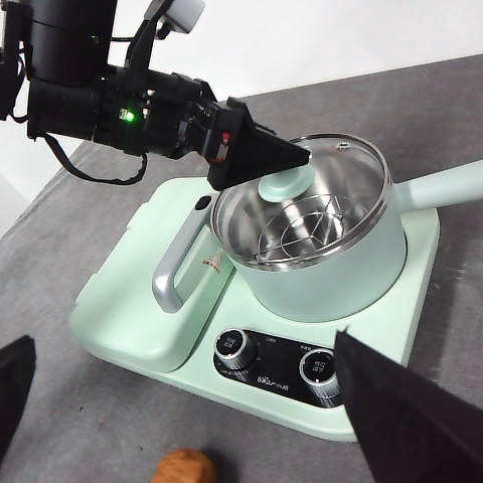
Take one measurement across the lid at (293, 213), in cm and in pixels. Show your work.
Actual size: about 14.9 cm
Opposite edges: (233, 257), (379, 151)
Size in pixels = sqrt((379 - 233)^2 + (257 - 151)^2) = 180 px
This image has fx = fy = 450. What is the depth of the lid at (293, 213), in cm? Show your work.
Depth = focal length * actual size / size in pixels = 450 * 14.9 / 180 = 37.2 cm
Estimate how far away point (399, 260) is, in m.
0.39
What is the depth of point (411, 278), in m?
0.39
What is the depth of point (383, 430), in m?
0.10
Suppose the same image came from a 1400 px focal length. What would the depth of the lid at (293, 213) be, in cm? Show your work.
Depth = focal length * actual size / size in pixels = 1400 * 14.9 / 180 = 115.9 cm
